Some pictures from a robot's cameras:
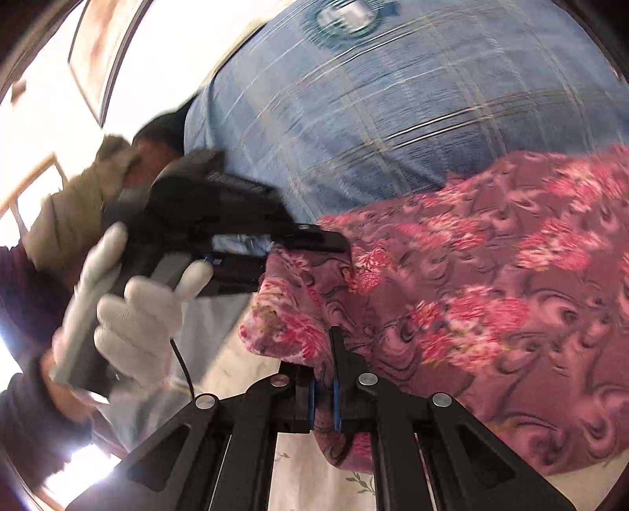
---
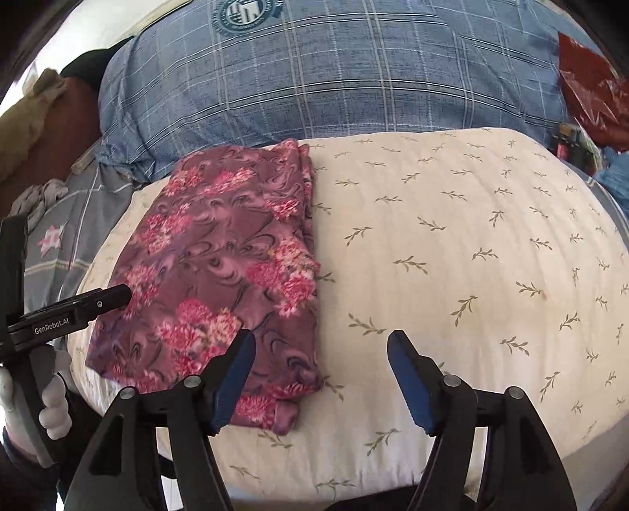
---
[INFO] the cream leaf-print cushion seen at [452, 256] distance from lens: 7 inches
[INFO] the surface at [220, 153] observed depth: 11 inches
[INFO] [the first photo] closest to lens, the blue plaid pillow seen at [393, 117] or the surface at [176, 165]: The surface at [176, 165]
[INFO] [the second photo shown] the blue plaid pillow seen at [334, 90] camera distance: 13 inches
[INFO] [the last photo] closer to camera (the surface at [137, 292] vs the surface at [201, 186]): The surface at [137, 292]
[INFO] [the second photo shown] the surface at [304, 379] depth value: 5 inches
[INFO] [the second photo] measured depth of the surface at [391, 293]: 7 inches
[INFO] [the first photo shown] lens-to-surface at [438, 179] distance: 11 inches
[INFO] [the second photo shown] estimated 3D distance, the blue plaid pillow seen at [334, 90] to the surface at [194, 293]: 15 inches
